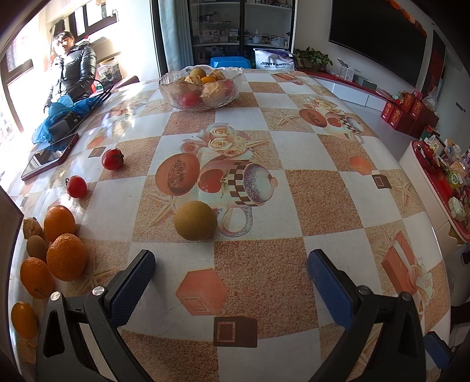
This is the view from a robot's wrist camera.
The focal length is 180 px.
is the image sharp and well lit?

Yes, it's mostly sharp and lit well enough to see everything, though the windows at the back are blown out.

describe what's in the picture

A wrist-camera view with dark gripper fingers at the bottom edge, over a patterned table with a small round yellow-brown fruit in the middle, more fruit on the left and a clear bowl of produce at the far end.

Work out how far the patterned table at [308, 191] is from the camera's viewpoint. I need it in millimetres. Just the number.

144

